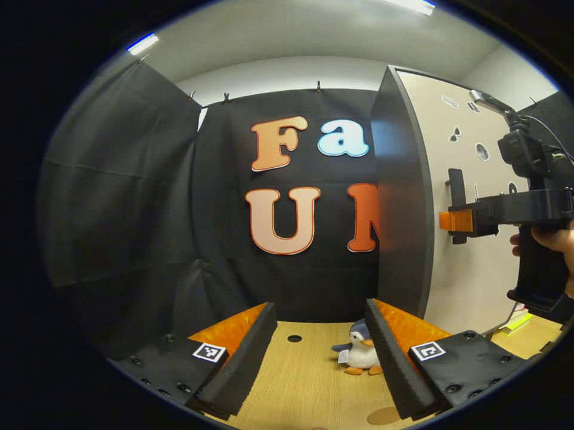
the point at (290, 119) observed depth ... 859 mm
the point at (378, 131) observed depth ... 529 mm
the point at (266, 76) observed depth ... 924 mm
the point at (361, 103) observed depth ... 805 mm
